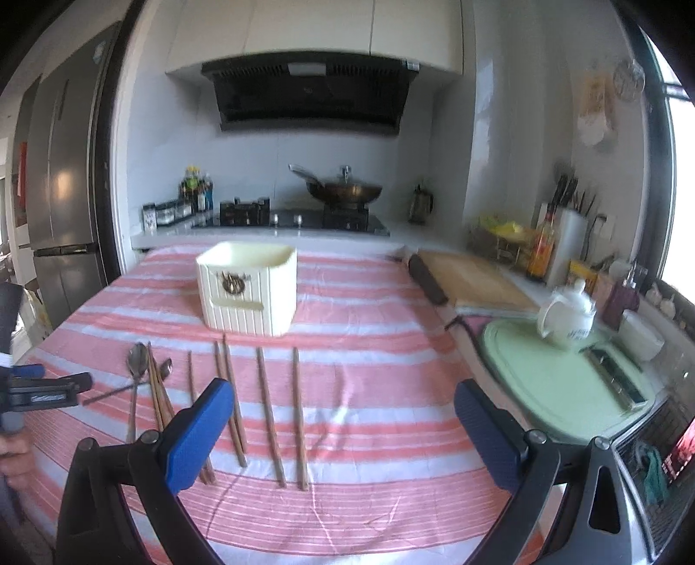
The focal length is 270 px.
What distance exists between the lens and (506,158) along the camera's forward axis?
0.768 meters

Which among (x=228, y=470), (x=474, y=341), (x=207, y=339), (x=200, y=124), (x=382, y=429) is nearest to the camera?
(x=228, y=470)

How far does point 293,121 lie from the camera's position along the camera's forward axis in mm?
1044

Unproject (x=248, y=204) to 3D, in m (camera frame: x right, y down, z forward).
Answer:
(-0.414, -0.416, 1.059)

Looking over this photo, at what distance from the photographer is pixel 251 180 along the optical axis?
1244mm

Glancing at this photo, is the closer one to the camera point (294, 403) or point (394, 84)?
point (294, 403)

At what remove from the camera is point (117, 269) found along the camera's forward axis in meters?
0.766

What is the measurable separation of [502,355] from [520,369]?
3.4cm

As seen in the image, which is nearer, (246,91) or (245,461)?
(245,461)

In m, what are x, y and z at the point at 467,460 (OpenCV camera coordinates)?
(0.145, 0.187, 0.246)

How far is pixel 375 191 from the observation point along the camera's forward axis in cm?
98.7

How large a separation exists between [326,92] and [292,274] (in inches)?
39.22

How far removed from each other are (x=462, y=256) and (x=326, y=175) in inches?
33.82

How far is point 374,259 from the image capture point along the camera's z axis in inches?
32.36

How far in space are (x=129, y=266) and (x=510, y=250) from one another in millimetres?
1378

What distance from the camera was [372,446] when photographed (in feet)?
0.883

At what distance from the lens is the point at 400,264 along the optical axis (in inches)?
31.41

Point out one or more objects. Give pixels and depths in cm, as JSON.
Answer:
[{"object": "white teapot", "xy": [565, 315], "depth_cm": 30.5}, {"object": "holder", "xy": [248, 289], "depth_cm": 39.8}, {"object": "wooden cutting board", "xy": [474, 278], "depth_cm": 55.7}, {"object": "chopsticks", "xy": [267, 404], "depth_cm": 30.9}, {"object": "wok", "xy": [343, 189], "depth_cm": 93.1}, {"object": "green mat", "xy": [560, 383], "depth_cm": 25.3}]
